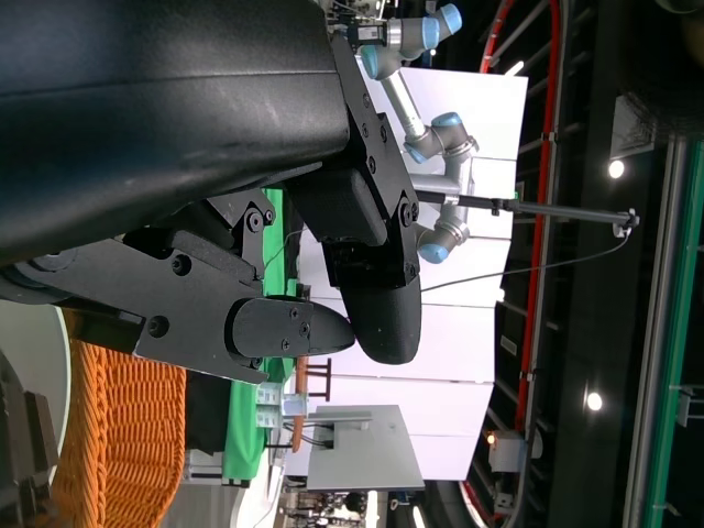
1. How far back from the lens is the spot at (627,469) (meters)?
3.42m
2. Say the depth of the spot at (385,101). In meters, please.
2.08m
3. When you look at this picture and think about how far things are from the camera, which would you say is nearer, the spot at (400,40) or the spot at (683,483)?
the spot at (400,40)
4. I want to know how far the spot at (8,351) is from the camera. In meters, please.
0.23m
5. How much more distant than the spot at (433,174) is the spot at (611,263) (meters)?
1.82m
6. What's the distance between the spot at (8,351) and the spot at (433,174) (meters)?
1.76m
